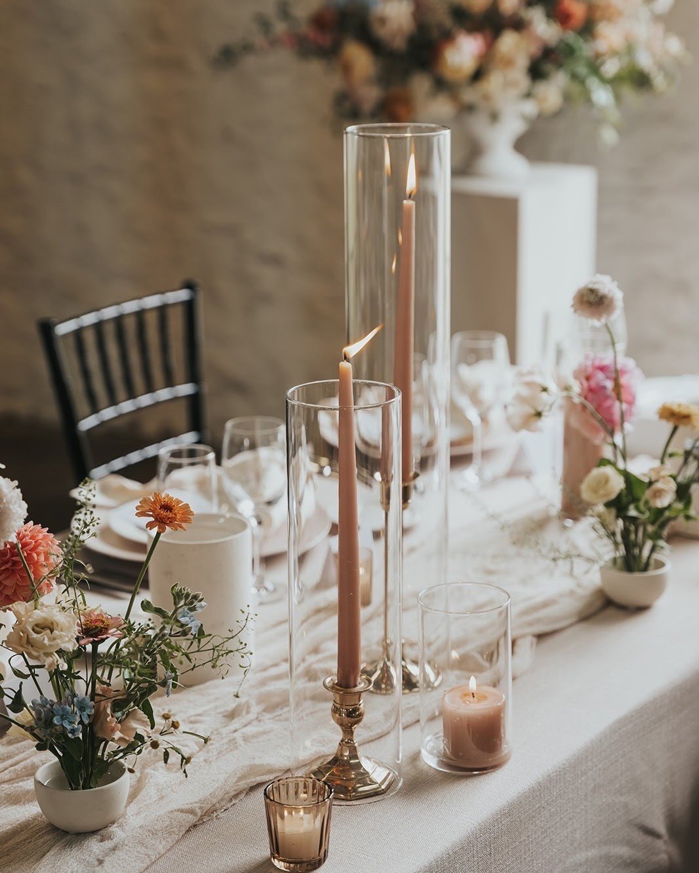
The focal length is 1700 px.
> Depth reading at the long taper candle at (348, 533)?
1.35 meters.
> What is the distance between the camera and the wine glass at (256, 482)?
1.82 meters.
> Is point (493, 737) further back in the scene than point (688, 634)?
No.
